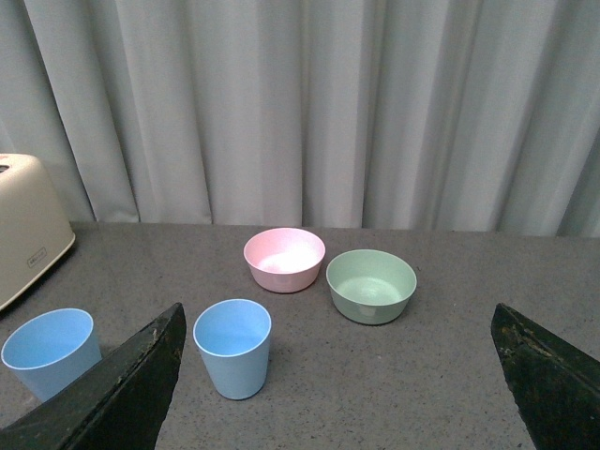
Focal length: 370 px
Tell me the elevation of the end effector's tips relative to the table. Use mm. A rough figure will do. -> 279mm
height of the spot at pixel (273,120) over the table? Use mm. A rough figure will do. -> 203mm
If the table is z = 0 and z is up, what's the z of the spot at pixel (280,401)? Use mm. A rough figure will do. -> 0mm
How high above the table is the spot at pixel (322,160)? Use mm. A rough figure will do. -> 126mm
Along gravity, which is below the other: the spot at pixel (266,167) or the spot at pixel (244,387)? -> the spot at pixel (244,387)
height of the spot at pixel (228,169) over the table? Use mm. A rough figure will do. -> 111mm
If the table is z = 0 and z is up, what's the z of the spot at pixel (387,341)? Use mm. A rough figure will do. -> 0mm
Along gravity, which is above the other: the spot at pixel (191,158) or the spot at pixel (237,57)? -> the spot at pixel (237,57)
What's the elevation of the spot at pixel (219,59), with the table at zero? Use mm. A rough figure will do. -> 291mm
